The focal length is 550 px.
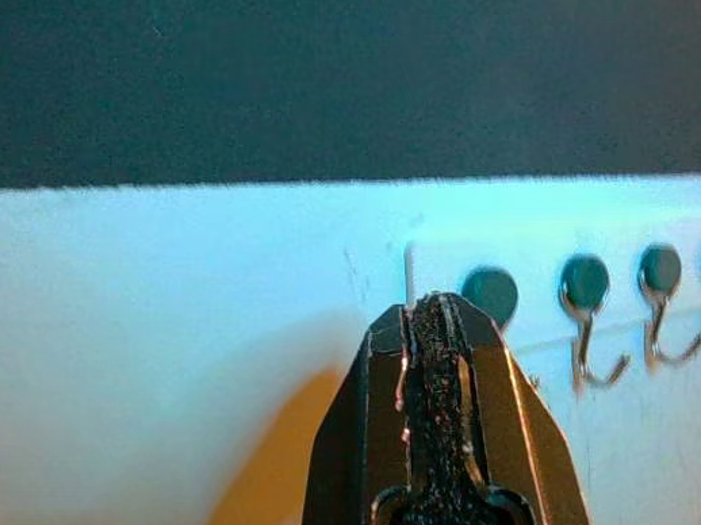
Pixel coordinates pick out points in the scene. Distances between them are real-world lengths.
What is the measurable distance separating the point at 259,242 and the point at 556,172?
0.102 metres

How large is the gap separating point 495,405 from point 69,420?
8.5 centimetres

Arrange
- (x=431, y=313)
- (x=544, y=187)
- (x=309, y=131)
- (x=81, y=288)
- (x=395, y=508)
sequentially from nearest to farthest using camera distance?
(x=395, y=508)
(x=431, y=313)
(x=81, y=288)
(x=309, y=131)
(x=544, y=187)

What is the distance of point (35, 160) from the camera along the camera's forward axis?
11.4 cm

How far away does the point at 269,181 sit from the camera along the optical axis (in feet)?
0.438

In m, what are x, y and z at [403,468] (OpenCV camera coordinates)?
(0.007, 0.025, 0.068)

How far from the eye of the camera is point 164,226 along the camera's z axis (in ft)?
0.400

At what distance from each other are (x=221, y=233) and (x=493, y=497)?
0.276 feet

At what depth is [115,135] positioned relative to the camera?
121mm

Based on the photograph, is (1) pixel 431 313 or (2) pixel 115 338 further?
(2) pixel 115 338

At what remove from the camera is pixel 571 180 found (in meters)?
0.178

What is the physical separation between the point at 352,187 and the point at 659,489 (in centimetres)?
15.7

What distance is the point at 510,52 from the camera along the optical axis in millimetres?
176

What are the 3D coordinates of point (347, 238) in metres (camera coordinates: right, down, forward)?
(-0.001, -0.006, 0.140)

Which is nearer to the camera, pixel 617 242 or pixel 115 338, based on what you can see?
pixel 115 338

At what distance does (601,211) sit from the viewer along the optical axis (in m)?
0.182

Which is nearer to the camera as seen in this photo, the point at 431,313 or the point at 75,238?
the point at 431,313

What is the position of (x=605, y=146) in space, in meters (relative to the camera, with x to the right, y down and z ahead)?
(0.088, -0.040, 0.187)

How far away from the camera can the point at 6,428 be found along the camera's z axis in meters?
0.107

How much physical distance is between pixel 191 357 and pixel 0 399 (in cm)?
3.6

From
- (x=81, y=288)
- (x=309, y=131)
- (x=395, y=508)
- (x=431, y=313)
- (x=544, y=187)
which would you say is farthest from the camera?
(x=544, y=187)

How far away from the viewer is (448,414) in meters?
0.074

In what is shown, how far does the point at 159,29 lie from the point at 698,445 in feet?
0.745
